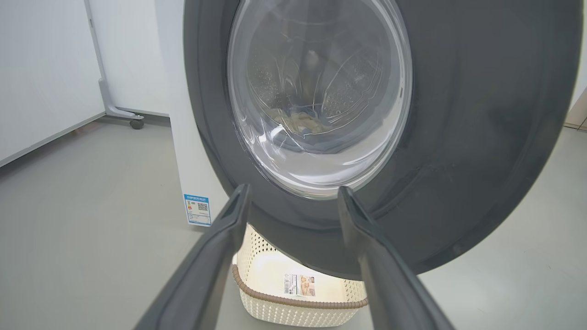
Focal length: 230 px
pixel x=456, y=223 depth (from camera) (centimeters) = 18
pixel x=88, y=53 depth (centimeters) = 92
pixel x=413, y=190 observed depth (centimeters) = 20
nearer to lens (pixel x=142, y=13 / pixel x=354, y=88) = pixel x=354, y=88
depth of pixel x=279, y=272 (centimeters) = 57
